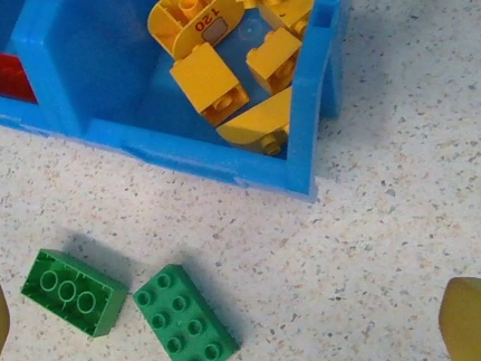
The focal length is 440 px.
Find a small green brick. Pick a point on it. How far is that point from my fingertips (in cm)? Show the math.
Where the fingertips would meet: at (222, 302), depth ≈ 9.3 cm
Small green brick: at (190, 333), depth ≈ 24.6 cm
Forward = object depth - fingertip depth = 24.6 - 9.3 = 15.3 cm
Right of the fingertips ≈ -1.6 cm
Down from the fingertips ≈ 7.5 cm
Total distance = √(forward² + right² + down²) = √(15.3² + (-1.6)² + 7.5²) = 17.1 cm
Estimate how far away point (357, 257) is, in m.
0.254
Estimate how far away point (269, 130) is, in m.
0.256
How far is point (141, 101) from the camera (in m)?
0.314
